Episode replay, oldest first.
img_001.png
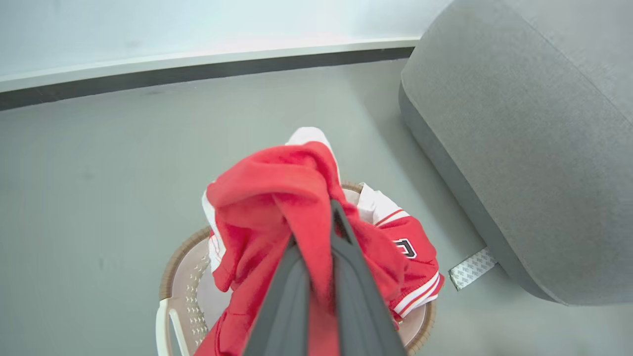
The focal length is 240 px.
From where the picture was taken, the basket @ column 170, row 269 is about 254 mm away.
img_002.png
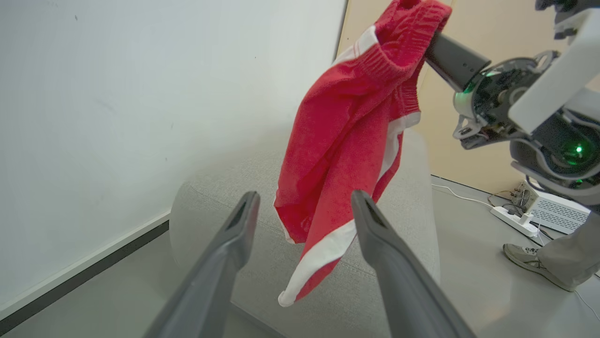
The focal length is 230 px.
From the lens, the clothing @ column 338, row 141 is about 190 mm away.
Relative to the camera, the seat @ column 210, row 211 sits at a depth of 443 mm.
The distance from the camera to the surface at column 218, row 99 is 775 mm.
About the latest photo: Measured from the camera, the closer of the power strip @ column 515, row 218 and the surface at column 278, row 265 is the surface at column 278, row 265.
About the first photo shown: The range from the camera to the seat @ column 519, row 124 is 352 mm.
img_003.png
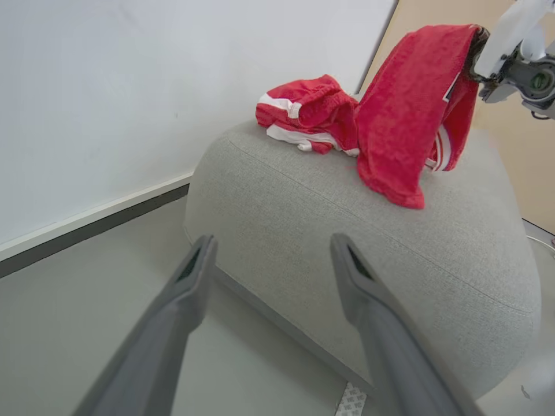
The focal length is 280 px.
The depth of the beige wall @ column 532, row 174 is 1360 mm.
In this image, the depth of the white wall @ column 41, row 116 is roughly 413 mm.
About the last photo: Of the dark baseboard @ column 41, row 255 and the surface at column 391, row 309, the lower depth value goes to the surface at column 391, row 309.
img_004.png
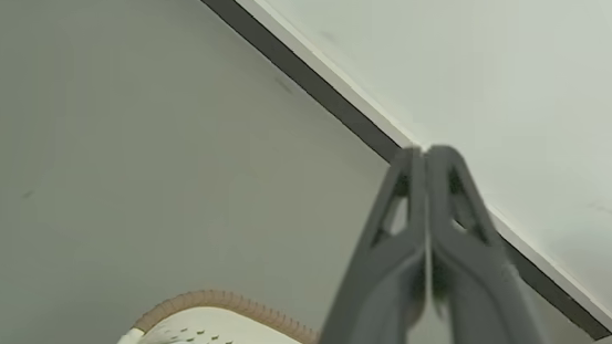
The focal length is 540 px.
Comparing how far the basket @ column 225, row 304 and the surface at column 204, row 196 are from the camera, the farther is the surface at column 204, row 196.
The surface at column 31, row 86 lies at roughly 601 mm from the camera.
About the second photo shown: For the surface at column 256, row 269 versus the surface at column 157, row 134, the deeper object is the surface at column 157, row 134.
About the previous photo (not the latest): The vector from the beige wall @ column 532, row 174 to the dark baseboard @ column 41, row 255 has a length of 1905 mm.
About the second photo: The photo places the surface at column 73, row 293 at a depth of 536 mm.
